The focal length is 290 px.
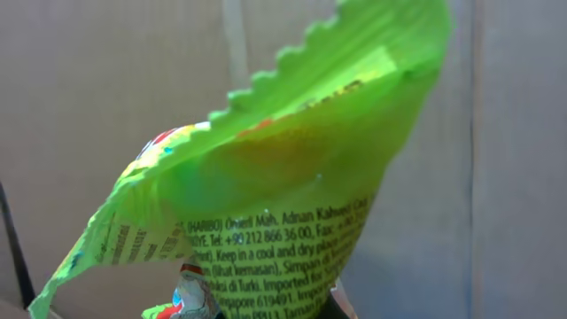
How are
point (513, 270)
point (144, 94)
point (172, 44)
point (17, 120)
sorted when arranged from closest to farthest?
point (513, 270)
point (172, 44)
point (144, 94)
point (17, 120)

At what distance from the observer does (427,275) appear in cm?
16.5

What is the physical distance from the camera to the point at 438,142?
148 millimetres

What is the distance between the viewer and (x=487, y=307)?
153mm

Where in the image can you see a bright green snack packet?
[309,177]

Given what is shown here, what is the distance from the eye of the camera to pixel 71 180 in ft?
1.161

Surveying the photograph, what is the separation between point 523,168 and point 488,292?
0.227 ft

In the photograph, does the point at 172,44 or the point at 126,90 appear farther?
the point at 126,90

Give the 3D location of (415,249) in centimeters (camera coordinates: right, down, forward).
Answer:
(7.8, 5.3, 16.5)

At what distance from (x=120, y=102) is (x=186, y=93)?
9.0 centimetres

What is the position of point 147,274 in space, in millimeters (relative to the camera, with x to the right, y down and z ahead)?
(-146, 127, 312)

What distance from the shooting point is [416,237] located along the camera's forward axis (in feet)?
0.538

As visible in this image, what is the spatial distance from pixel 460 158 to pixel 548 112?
3.9 centimetres

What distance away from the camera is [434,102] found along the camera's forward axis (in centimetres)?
14.5

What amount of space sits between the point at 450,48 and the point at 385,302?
0.499ft

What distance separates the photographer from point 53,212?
1.316 ft

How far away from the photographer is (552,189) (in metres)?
0.130

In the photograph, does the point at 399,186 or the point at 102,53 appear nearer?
the point at 399,186
